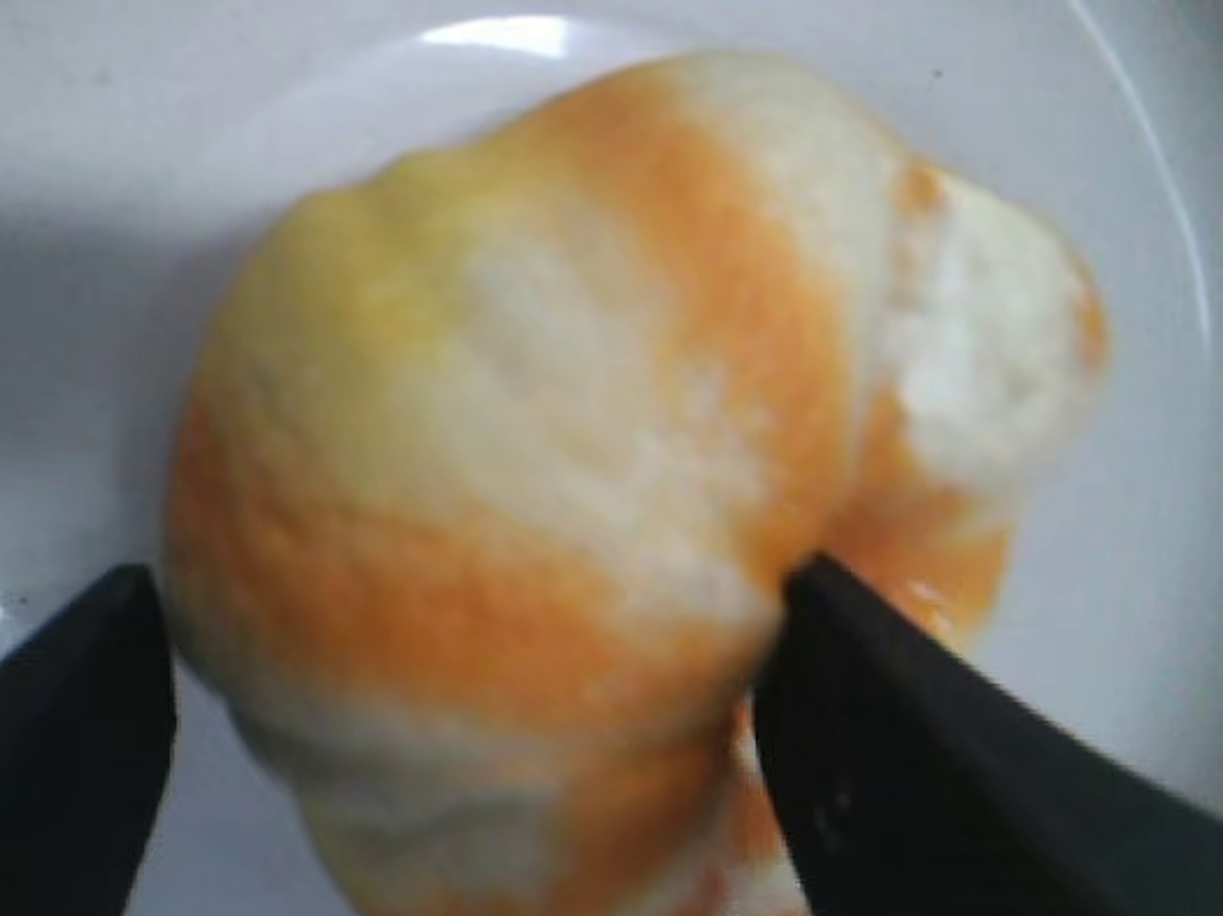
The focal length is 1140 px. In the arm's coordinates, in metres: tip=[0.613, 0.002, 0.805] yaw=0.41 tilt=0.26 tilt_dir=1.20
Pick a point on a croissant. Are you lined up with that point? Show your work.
Croissant: at (573, 484)
Spot straight below the gripper: (473, 657)
Gap right in the picture ≈ 0.004 m
Gap up in the picture ≈ 0.025 m
Picture right, in the arm's axes = (cos(yaw), sin(yaw)) = (cos(0.41), sin(0.41)) = (0.917, 0.399)
Picture up, in the arm's axes = (-sin(yaw), cos(yaw)) = (-0.399, 0.917)
Move = gap right × picture right + gap up × picture up = 0.004 × (0.917, 0.399) + 0.025 × (-0.399, 0.917) = (-0.006, 0.025) m
New position = tip + move = (0.613, 0.002) + (-0.006, 0.025) = (0.607, 0.027) m
Length of the move = √((-0.006)² + 0.025²) = 0.026 m
Lined up (within 0.02 m)? 0.026 ≥ 0.02, so no
